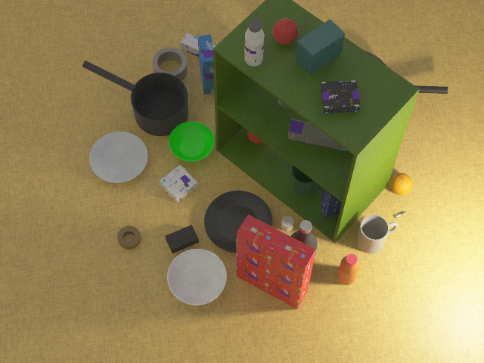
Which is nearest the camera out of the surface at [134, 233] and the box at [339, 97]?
The box at [339, 97]
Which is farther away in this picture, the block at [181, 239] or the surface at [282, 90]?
The block at [181, 239]
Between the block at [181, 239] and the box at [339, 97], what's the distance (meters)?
0.68 m
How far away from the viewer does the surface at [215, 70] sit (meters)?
2.38 m
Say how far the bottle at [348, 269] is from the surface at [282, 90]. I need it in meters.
0.56 m
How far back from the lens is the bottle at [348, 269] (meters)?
2.50 m
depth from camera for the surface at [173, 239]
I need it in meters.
2.61 m
